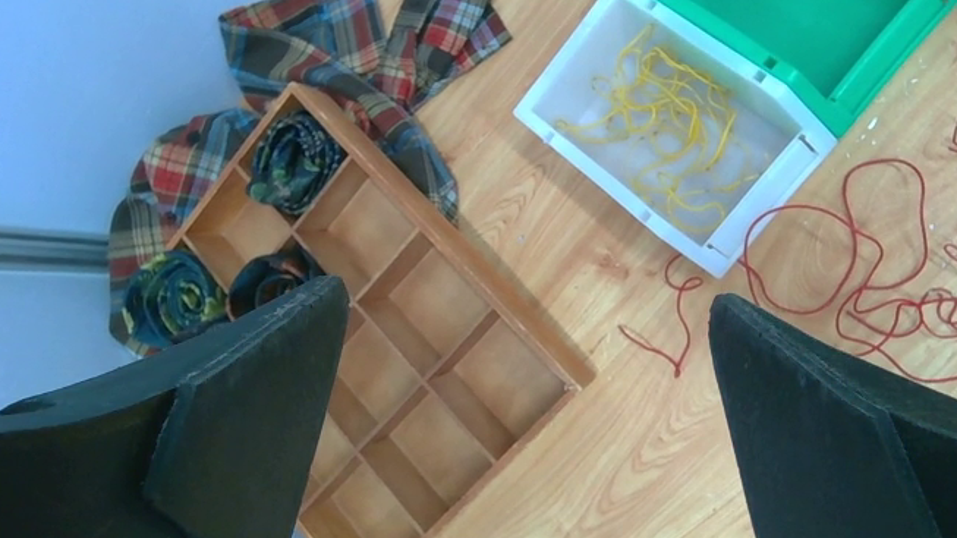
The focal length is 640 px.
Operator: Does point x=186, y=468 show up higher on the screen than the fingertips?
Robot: No
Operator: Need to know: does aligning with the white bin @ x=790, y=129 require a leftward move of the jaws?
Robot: No
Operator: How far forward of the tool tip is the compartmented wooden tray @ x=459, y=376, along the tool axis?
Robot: 154 mm
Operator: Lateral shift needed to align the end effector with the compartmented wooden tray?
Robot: Left 59 mm
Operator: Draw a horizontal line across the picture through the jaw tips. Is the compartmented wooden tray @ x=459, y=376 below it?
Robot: Yes
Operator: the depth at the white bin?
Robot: 425 mm
